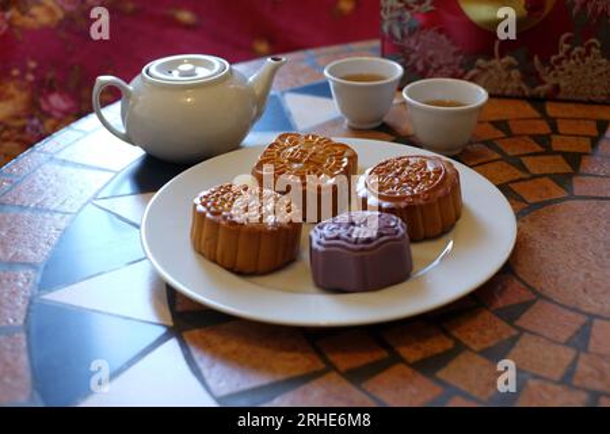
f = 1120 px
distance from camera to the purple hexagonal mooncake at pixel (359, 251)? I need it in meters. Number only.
0.73

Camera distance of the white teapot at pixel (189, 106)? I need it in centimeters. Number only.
90

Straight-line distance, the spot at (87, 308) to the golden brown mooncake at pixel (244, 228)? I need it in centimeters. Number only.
12

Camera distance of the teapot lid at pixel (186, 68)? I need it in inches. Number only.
36

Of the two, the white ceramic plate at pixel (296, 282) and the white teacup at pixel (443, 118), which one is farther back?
white teacup

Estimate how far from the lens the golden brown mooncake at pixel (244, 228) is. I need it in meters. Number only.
0.76

